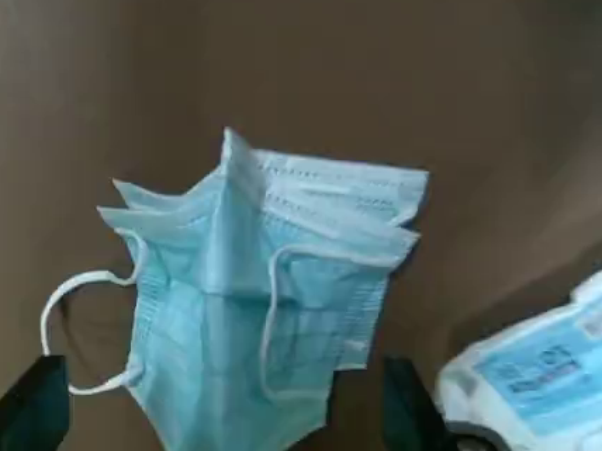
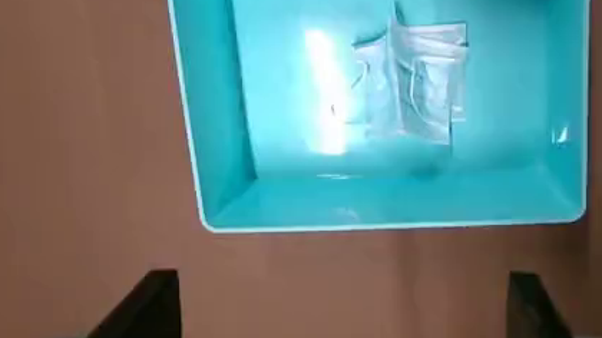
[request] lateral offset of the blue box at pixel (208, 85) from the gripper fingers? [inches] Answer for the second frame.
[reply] Close to 6 in left.
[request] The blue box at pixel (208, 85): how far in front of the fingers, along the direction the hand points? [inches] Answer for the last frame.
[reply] About 13 in along the axis.
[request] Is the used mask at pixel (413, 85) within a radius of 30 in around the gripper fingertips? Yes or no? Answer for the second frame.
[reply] Yes.
